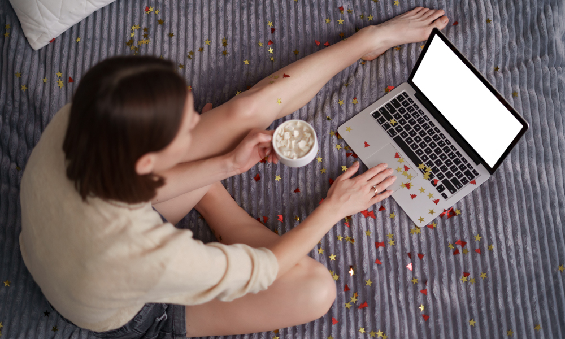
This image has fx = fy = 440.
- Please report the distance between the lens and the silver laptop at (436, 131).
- Roughly 1053 millimeters
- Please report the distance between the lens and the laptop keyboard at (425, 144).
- Roughly 1053 millimeters
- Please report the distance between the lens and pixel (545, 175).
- Roughly 1049 millimeters
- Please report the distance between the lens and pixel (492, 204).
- Roughly 1046 millimeters
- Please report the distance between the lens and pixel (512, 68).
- Roughly 1142 millimeters
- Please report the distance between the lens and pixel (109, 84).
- Roughly 640 millimeters
